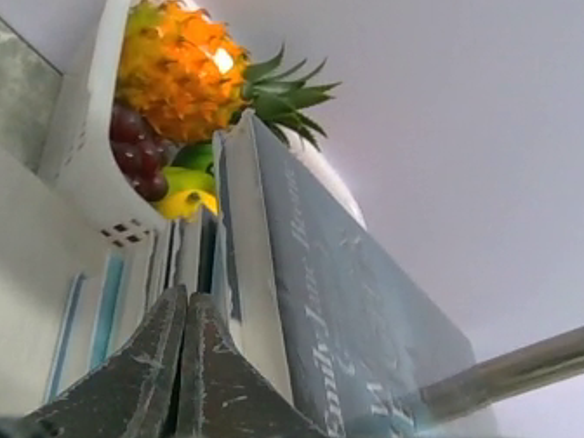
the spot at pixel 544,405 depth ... 33 in
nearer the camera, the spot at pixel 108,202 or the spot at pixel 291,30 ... the spot at pixel 108,202
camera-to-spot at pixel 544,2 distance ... 21 in
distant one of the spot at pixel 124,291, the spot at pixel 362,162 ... the spot at pixel 362,162
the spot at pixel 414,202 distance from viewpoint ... 27 in
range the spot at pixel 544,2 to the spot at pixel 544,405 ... 20 in
